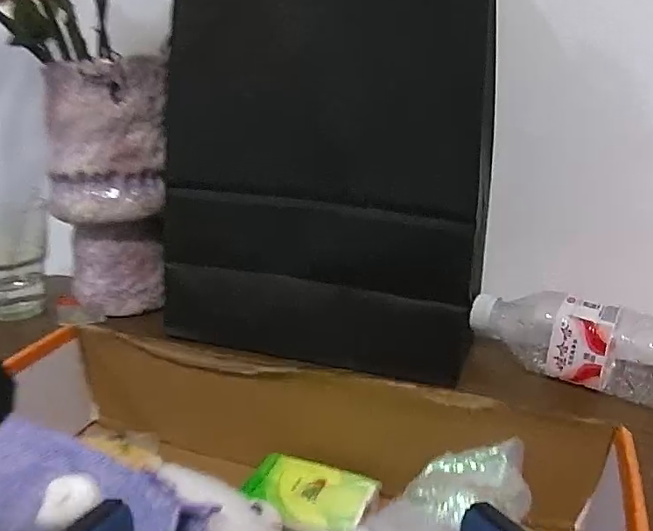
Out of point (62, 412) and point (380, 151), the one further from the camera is point (380, 151).
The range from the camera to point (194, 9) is 48.6 cm.
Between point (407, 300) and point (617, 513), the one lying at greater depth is point (407, 300).
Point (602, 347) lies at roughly 46.3 cm from the camera.
